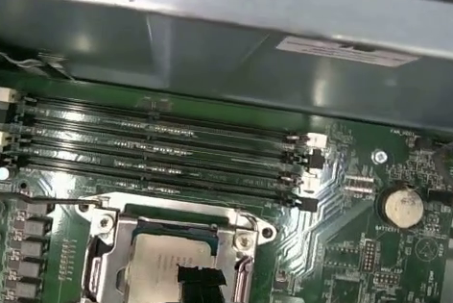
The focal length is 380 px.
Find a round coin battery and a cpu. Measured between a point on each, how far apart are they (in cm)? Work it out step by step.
Round coin battery: pixel (402, 208), depth ~ 19.3 cm
Cpu: pixel (158, 261), depth ~ 18.8 cm
Offset in the image plane ~ 12.7 cm
Depth offset = 19.3 - 18.8 = 0.5 cm
Total distance = sqrt(offset in the image plane**2 + depth offset**2) = sqrt(12.7**2 + 0.5**2) = 12.7 cm
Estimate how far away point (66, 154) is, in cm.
19.5
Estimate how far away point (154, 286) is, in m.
0.189
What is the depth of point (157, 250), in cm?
18.8
